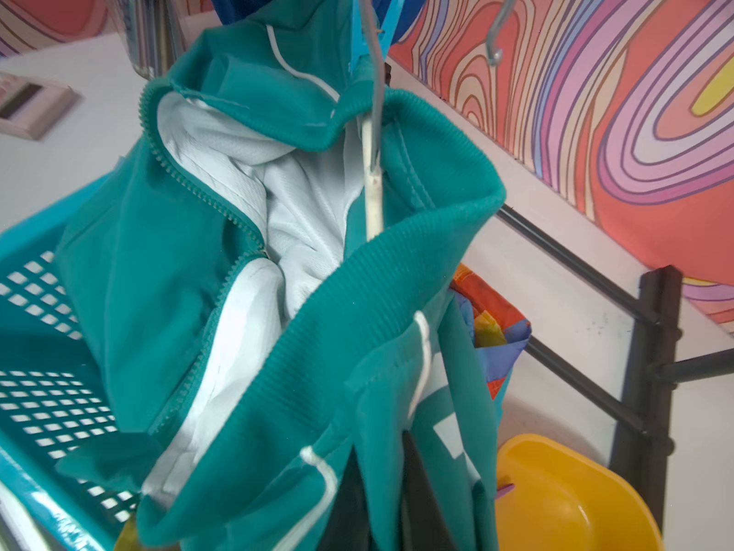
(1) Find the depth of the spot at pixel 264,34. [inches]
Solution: 7.6 in, roughly.
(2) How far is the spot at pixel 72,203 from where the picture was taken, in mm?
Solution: Approximately 245 mm.
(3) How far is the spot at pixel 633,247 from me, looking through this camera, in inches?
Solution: 20.8 in.
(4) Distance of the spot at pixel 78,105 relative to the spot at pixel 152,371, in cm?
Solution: Somewhere around 44.4 cm.
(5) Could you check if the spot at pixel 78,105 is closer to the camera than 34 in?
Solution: Yes
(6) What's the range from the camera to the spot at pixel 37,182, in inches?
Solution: 14.3 in.
